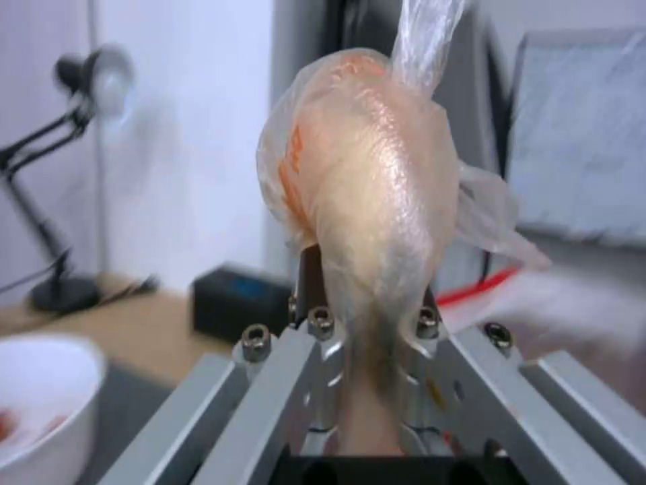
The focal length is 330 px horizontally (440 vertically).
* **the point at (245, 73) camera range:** 73 centimetres
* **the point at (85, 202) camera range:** 92 centimetres
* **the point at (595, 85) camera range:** 206 centimetres
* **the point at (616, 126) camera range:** 207 centimetres
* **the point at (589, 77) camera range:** 207 centimetres
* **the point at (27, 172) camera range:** 93 centimetres
